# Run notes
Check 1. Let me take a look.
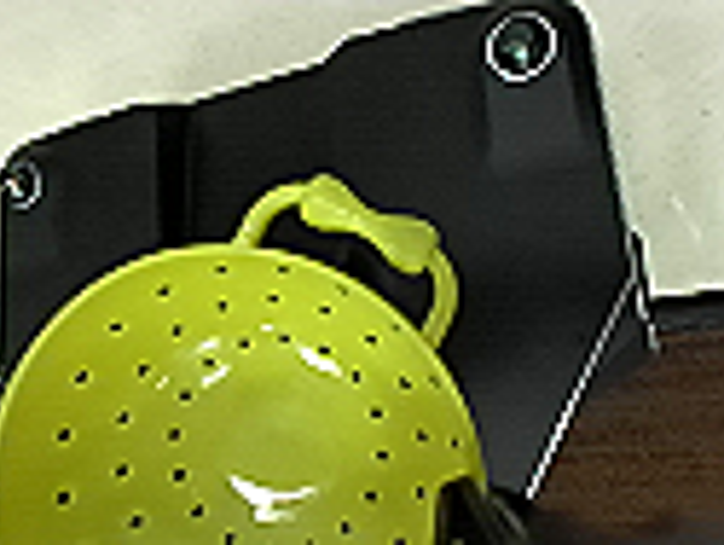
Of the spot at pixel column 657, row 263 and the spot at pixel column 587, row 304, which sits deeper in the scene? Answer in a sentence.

The spot at pixel column 657, row 263 is deeper.

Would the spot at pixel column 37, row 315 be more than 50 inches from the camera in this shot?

no

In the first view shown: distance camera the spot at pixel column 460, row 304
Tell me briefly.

Approximately 15.7 inches.

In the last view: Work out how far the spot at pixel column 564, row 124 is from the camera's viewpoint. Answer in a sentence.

I'd estimate 15.4 inches.

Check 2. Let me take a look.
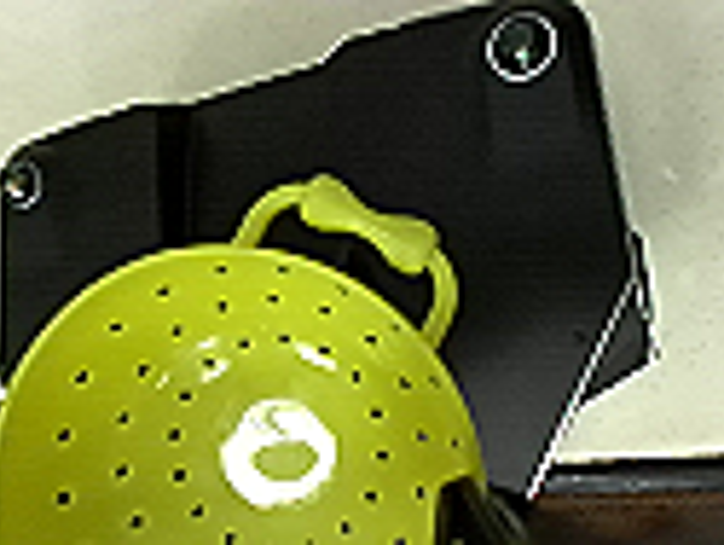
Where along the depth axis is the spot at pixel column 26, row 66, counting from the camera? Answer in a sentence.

Its depth is about 39.0 inches.

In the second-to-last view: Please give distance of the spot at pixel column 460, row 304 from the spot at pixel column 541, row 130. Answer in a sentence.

My estimate is 5.9 inches.

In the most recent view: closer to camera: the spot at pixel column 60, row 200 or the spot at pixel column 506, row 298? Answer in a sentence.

It looks like the spot at pixel column 506, row 298 is nearer.

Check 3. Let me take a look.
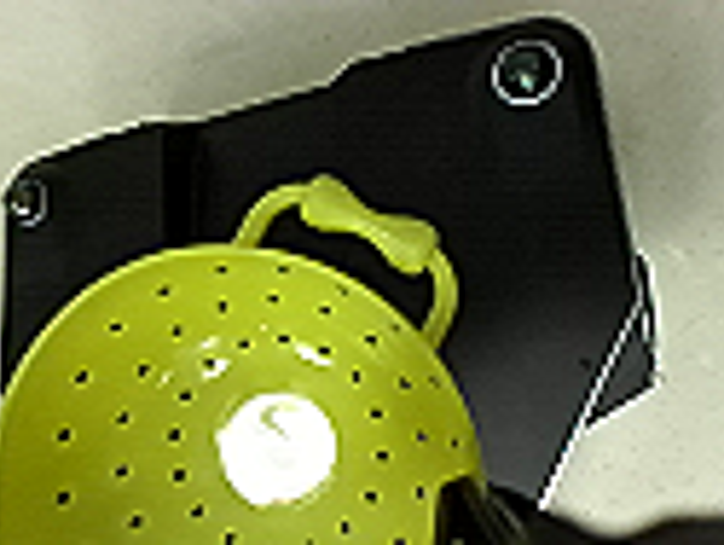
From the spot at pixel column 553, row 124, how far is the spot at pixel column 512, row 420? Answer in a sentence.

It's about 9.1 inches.

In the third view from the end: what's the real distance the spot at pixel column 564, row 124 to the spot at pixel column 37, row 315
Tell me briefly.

About 22.0 inches apart.

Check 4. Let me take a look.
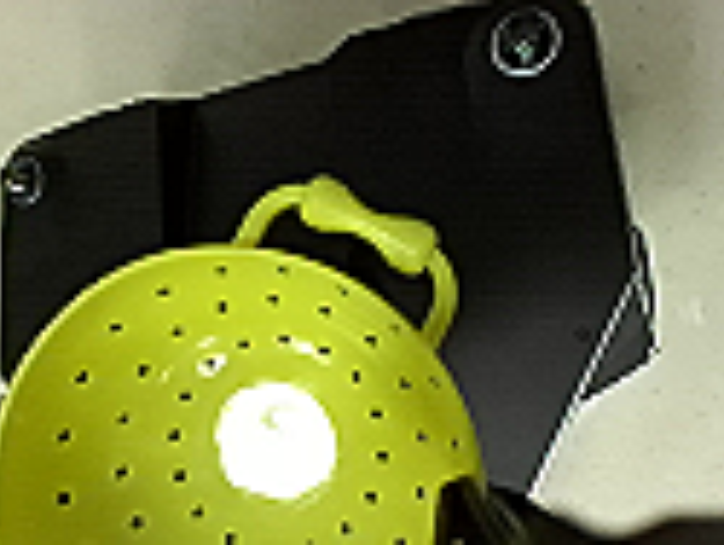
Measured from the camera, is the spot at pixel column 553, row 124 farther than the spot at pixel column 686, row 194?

no

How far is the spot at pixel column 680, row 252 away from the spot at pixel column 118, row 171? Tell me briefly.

Estimated: 25.6 inches.

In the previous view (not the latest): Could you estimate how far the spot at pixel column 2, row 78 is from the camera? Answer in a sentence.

The camera is 39.6 inches from the spot at pixel column 2, row 78.

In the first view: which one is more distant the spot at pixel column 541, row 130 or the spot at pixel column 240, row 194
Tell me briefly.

Farther: the spot at pixel column 240, row 194

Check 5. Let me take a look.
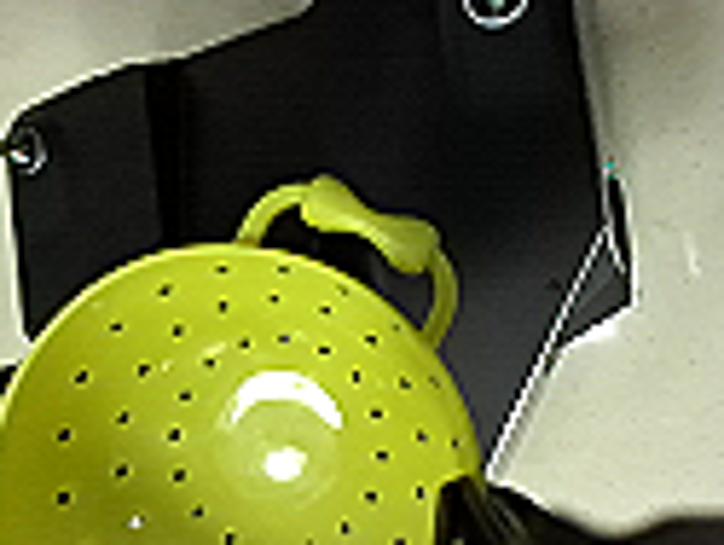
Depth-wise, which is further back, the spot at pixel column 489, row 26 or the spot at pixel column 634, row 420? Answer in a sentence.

It's the spot at pixel column 634, row 420.

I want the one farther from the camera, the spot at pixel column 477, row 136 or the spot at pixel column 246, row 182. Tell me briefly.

Farther: the spot at pixel column 246, row 182

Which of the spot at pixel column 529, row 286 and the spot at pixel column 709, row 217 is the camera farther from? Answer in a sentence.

The spot at pixel column 709, row 217 is more distant.

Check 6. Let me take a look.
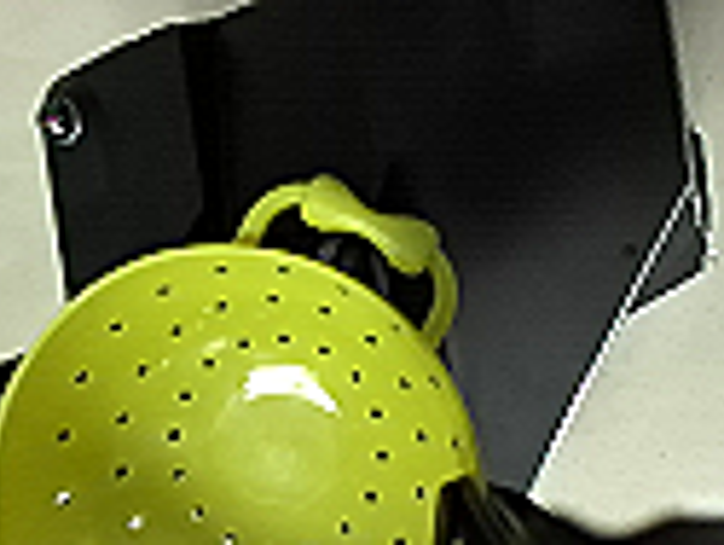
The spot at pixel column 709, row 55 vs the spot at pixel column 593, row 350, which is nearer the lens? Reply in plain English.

The spot at pixel column 593, row 350, by the look of it.

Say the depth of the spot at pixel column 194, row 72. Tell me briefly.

Looks like 21.2 inches.

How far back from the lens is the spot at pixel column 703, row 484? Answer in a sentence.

The spot at pixel column 703, row 484 sits about 25.5 inches away.

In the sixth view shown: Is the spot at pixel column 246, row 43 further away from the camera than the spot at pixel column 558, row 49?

yes

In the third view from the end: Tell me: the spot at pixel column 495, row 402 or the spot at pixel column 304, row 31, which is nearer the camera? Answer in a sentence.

That's the spot at pixel column 495, row 402.

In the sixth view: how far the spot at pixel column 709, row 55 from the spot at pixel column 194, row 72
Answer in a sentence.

They're about 21.9 inches apart.

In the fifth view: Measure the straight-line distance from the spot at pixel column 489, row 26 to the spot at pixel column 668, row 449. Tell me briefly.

Estimated: 22.9 inches.

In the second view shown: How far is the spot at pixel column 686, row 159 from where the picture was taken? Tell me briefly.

Around 24.1 inches.

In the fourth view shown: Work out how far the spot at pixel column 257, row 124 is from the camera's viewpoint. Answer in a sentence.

It's 21.9 inches away.

